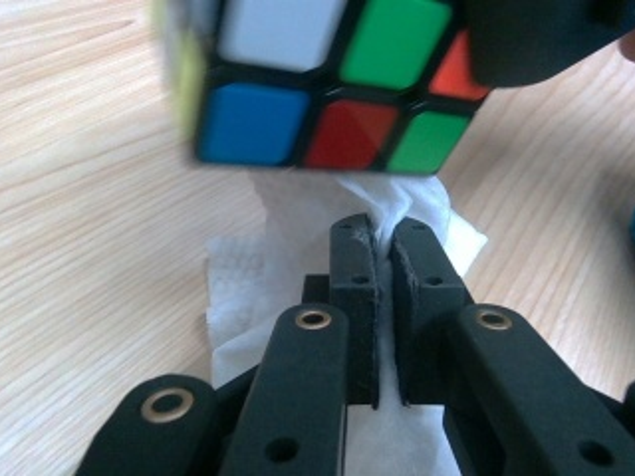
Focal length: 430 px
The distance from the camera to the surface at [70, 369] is 0.113 m.
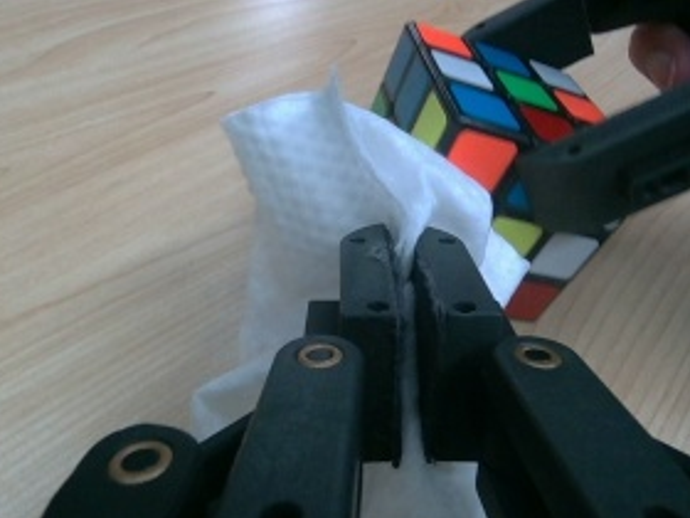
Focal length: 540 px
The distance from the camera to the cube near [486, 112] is 0.116 m.
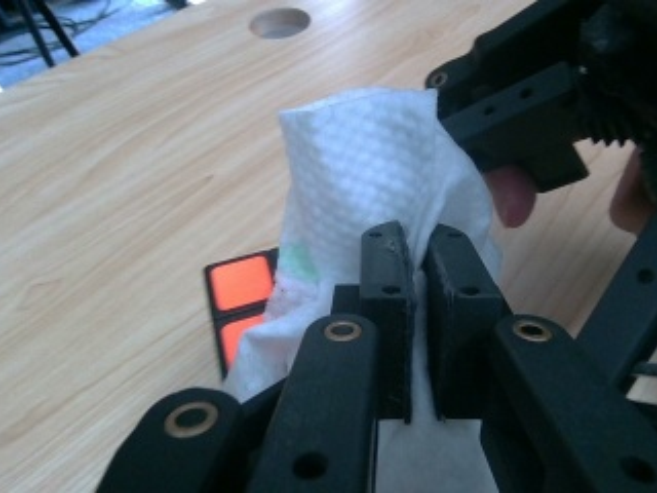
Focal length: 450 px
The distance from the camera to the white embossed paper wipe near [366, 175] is 0.092 m.
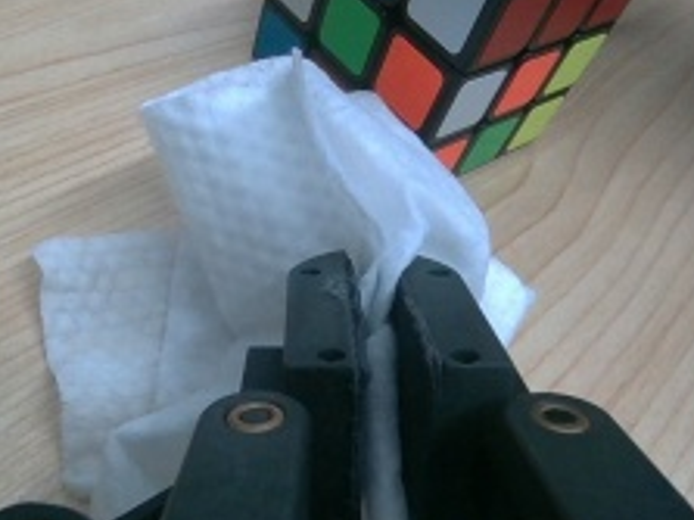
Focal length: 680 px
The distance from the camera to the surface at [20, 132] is 0.138 m.
